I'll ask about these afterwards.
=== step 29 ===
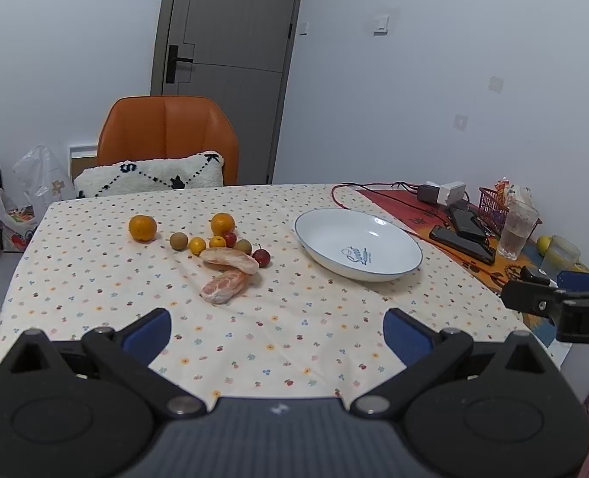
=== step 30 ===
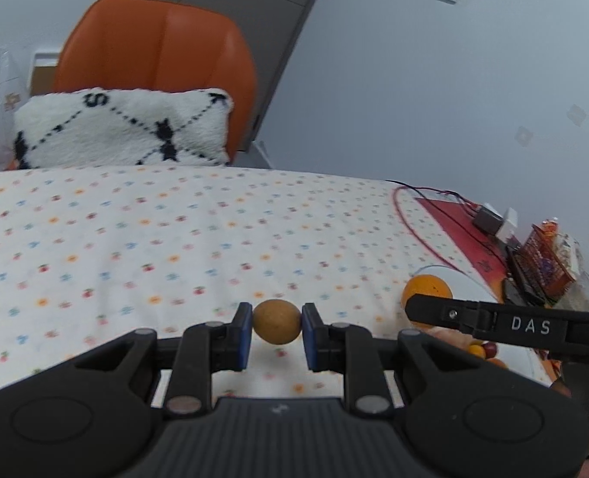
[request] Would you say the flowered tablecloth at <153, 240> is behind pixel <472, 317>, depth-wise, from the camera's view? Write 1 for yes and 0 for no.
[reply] 1
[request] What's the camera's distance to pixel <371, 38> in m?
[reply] 1.210 m
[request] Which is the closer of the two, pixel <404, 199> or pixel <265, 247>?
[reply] Pixel <265, 247>
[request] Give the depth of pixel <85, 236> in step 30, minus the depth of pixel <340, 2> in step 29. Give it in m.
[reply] -1.191 m
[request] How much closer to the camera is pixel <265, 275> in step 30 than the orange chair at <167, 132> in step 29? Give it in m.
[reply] 0.702 m
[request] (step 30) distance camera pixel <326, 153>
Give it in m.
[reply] 1.505 m
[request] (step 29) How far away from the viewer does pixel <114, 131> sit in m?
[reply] 0.834 m
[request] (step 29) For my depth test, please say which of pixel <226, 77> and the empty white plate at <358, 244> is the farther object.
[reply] Pixel <226, 77>
